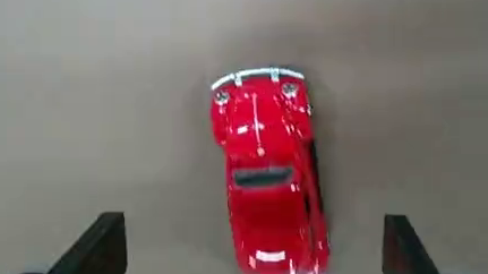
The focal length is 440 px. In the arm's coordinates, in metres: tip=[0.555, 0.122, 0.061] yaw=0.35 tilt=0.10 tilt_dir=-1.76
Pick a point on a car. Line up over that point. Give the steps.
Car: pixel (264, 181)
Going straight down, the gripper lands at: (265, 183)
Gap right in the picture ≈ -0.001 m
Gap up in the picture ≈ 0.000 m
Picture right, in the arm's axes = (cos(yaw), sin(yaw)) = (cos(0.35), sin(0.35)) = (0.939, 0.343)
Picture up, in the arm's axes = (-sin(yaw), cos(yaw)) = (-0.343, 0.939)
Move = gap right × picture right + gap up × picture up = -0.001 × (0.939, 0.343) + 0.000 × (-0.343, 0.939) = (-0.001, 0.000) m
Target = tip + move = (0.555, 0.122) + (-0.001, 0.000) = (0.554, 0.122) m
Distance to move = √((-0.001)² + 0.000²) = 0.001 m
Lined up to begin with (within 0.02 m)? 0.001 < 0.02, so yes
